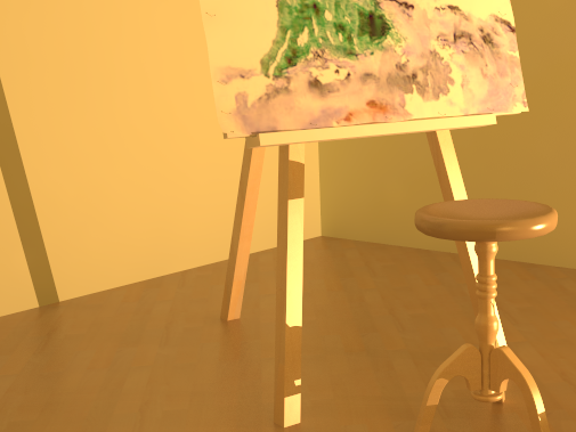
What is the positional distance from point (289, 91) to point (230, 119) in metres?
0.19

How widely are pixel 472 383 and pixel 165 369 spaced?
1029mm

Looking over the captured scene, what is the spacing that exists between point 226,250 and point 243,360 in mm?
1495

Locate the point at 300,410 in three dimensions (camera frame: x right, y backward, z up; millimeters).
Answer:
(35, -2695, -513)

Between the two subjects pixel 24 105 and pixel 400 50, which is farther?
pixel 24 105

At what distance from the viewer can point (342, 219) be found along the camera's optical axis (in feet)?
16.3

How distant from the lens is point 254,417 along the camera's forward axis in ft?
8.76

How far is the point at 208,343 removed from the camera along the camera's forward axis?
11.0 ft

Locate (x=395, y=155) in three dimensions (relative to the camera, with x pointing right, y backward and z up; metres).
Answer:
(0.50, -4.68, 0.28)

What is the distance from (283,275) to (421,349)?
732 mm

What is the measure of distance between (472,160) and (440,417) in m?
2.00

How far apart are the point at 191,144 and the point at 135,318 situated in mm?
979

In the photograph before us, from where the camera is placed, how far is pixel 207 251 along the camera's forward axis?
14.8 feet

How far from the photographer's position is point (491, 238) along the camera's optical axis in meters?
2.26

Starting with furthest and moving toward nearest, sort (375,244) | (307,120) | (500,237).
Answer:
(375,244) > (307,120) > (500,237)

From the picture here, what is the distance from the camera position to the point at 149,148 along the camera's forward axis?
4.24 metres

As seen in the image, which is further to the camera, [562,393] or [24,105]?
[24,105]

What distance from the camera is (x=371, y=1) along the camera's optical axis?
9.02 feet

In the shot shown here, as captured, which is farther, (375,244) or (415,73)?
(375,244)

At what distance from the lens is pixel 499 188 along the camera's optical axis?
4.32 m

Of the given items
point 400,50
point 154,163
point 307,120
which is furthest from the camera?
point 154,163

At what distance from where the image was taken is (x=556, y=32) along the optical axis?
4015mm

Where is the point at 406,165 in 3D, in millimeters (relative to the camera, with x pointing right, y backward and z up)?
(547, -4642, 232)
